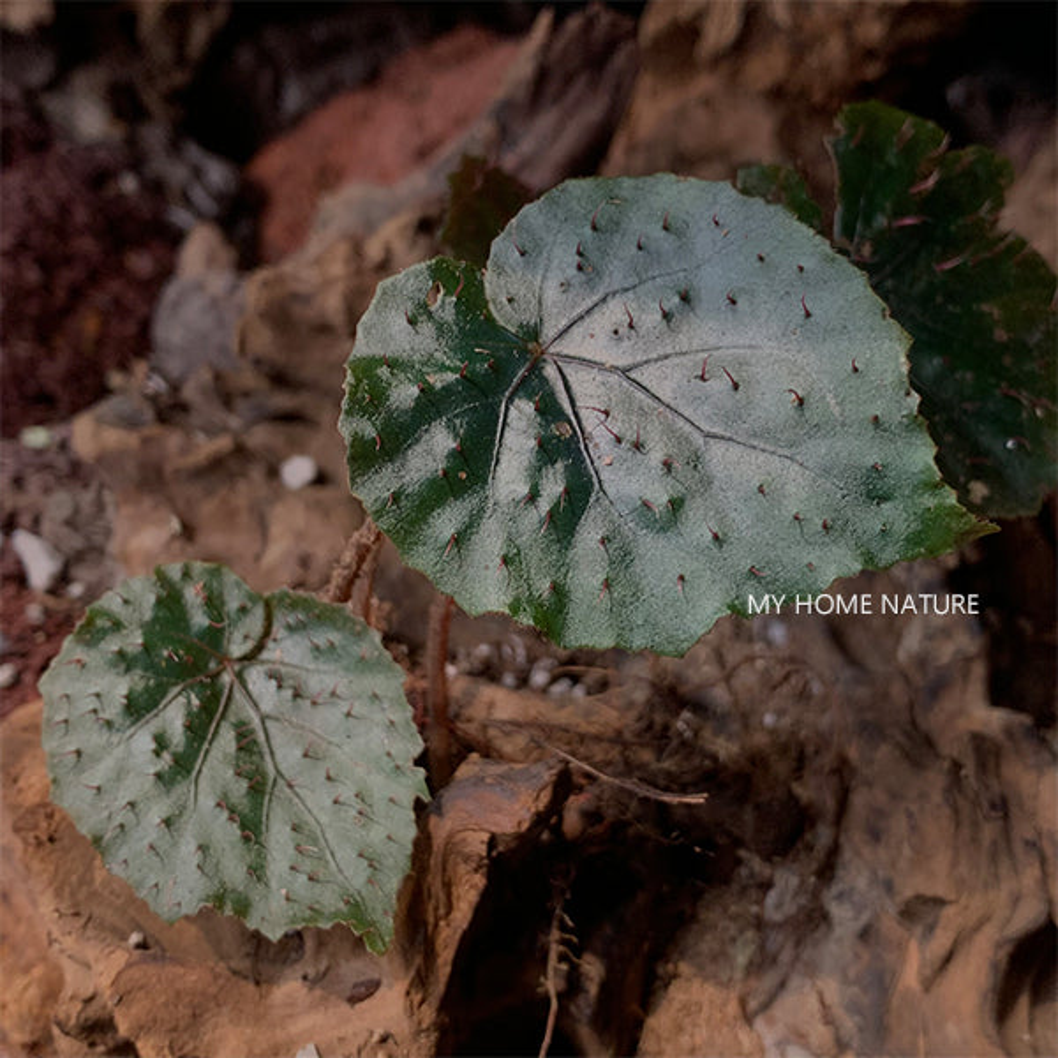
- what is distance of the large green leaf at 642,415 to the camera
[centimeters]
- It's 14.3 cm away.
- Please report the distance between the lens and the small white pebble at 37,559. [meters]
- Maybe 0.205 m.
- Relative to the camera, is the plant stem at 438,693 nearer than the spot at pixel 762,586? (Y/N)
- N
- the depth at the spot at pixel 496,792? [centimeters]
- I'd say 16.6 cm.
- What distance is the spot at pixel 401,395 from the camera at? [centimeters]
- Somewhere near 14.1 cm.
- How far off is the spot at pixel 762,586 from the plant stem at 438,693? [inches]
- Straight line: 2.0 in.
